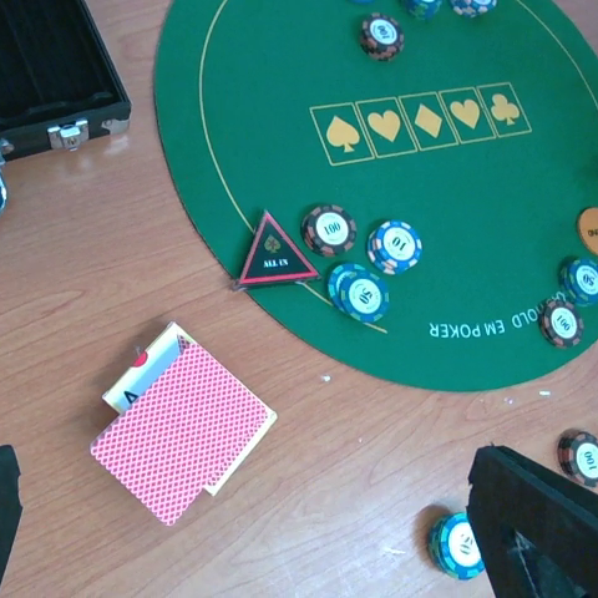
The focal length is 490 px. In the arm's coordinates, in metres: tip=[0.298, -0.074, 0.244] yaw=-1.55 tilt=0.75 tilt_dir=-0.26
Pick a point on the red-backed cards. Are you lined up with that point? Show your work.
Red-backed cards: pixel (183, 431)
Where the gripper would land if it went straight down: (159, 454)
Offset right in the image ≈ 0.013 m
Offset up in the image ≈ 0.013 m
Image right, in the arm's axes = (cos(yaw), sin(yaw)) = (cos(-1.55), sin(-1.55)) = (0.021, -1.000)
Image up, in the arm's axes = (-sin(yaw), cos(yaw)) = (1.000, 0.021)
Move = offset right · image right + offset up · image up = 0.013 · (0.021, -1.000) + 0.013 · (1.000, 0.021) = (0.013, -0.013) m
Goal = tip + move = (0.298, -0.074) + (0.013, -0.013) = (0.311, -0.087) m
Distance to move = √(0.013² + (-0.013)²) = 0.018 m
Lined up (within 0.02 m)? 0.018 < 0.02, so yes
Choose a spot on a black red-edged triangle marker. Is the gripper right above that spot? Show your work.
Black red-edged triangle marker: pixel (277, 257)
Where the gripper would land if it went straight down: (159, 454)
Offset right in the image ≈ 0.080 m
Offset up in the image ≈ 0.136 m
Image right, in the arm's axes = (cos(yaw), sin(yaw)) = (cos(-1.55), sin(-1.55)) = (0.021, -1.000)
Image up, in the arm's axes = (-sin(yaw), cos(yaw)) = (1.000, 0.021)
Move = offset right · image right + offset up · image up = 0.080 · (0.021, -1.000) + 0.136 · (1.000, 0.021) = (0.138, -0.077) m
Goal = tip + move = (0.298, -0.074) + (0.138, -0.077) = (0.436, -0.151) m
Distance to move = √(0.138² + (-0.077)²) = 0.158 m
Lined up (within 0.02 m)? 0.158 ≥ 0.02, so no
